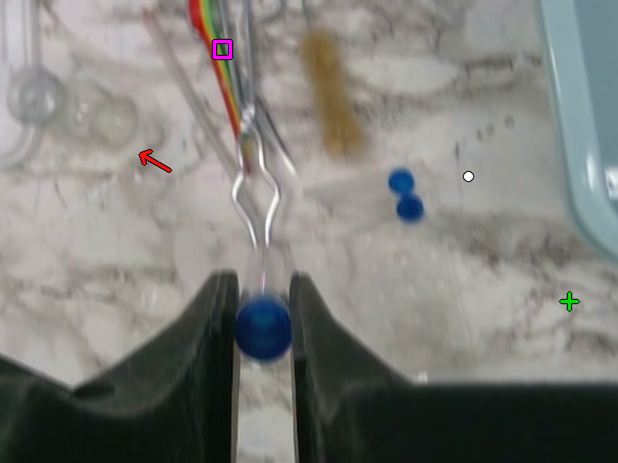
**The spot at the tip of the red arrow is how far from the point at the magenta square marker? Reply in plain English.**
Roughly 10 centimeters.

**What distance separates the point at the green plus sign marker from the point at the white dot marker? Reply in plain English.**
Roughly 9 centimeters.

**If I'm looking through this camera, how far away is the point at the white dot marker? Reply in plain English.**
Close to 35 centimeters.

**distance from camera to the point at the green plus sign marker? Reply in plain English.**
I'd estimate 33 centimeters.

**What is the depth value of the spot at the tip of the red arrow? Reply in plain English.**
Looks like 41 centimeters.

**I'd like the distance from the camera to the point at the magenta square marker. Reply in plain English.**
39 centimeters, roughly.

